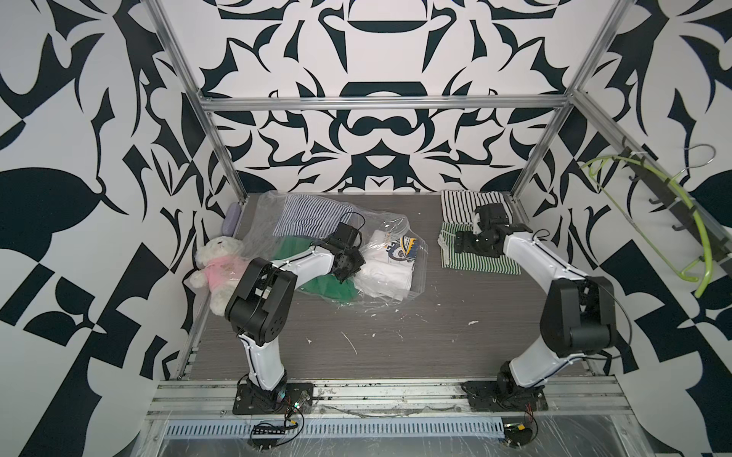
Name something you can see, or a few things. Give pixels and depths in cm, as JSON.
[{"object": "clear plastic vacuum bag", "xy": [395, 269], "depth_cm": 97.7}, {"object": "white printed t-shirt", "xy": [388, 269], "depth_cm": 98.2}, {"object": "aluminium frame", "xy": [542, 415], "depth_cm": 72.8}, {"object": "white slotted cable duct", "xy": [195, 429], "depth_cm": 70.9}, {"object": "white teddy bear pink shirt", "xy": [220, 261], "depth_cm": 91.8}, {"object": "blue white striped garment", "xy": [300, 215], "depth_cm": 105.7}]
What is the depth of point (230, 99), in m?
0.951
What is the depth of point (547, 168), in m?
1.074
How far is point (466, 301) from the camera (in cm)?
92.9
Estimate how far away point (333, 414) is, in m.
0.731
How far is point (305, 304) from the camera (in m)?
0.890
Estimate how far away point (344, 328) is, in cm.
87.6
